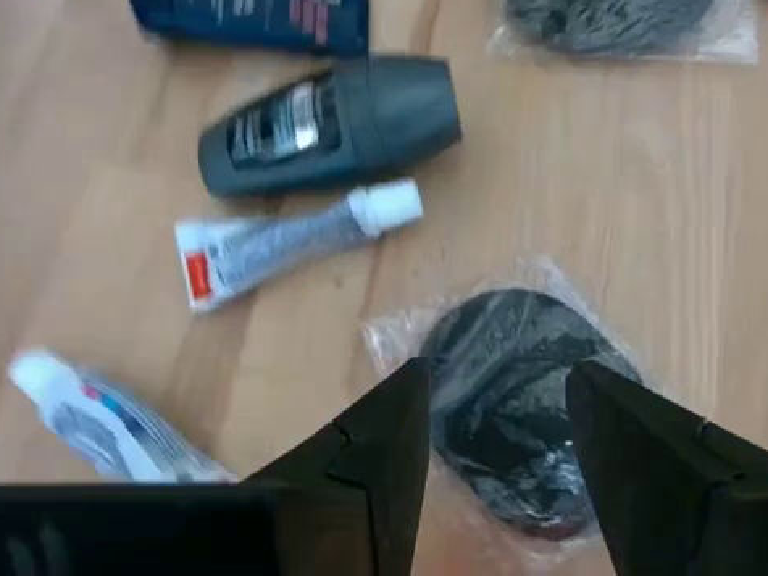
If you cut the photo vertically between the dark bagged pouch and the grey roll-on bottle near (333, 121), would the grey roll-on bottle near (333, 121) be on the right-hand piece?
no

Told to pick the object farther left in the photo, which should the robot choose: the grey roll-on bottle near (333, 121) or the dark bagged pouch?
the grey roll-on bottle

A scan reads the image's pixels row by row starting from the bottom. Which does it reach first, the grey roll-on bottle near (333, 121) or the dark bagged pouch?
the dark bagged pouch

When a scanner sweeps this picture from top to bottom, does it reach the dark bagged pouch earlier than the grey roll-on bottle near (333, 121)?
no

